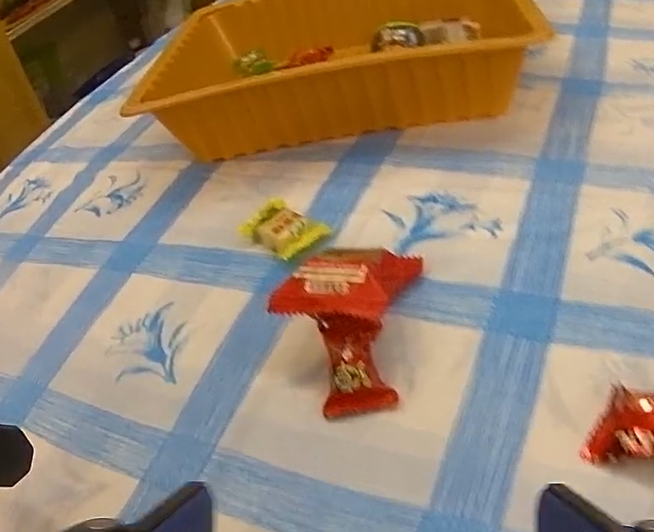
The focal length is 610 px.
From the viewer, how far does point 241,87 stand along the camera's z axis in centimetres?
35.9

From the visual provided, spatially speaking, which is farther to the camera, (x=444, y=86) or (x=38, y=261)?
(x=38, y=261)

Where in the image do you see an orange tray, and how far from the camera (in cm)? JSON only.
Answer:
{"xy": [342, 97], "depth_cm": 37.8}

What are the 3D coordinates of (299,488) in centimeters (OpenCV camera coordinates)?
(-1.2, 8.5, 22.6)

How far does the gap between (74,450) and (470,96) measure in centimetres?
30.4

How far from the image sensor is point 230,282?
1.072 ft

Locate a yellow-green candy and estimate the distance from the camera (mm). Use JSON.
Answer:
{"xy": [286, 226], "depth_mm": 330}

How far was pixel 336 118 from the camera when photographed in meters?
0.393

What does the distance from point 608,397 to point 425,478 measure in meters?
0.080

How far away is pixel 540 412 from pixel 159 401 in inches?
6.74

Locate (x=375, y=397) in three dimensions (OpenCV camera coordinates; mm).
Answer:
(19, 52, 242)

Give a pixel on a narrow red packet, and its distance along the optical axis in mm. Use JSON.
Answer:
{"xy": [355, 371], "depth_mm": 243}

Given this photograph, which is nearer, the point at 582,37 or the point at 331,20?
the point at 582,37

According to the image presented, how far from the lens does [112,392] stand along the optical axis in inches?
11.39

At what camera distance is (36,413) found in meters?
0.292

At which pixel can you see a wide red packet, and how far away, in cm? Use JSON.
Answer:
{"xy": [346, 282], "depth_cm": 25.1}

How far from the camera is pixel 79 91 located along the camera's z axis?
1.340m

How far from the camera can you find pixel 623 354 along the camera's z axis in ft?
0.767

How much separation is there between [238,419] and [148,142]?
306mm

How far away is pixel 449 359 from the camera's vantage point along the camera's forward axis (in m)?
0.255

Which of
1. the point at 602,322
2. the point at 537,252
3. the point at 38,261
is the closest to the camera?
the point at 602,322
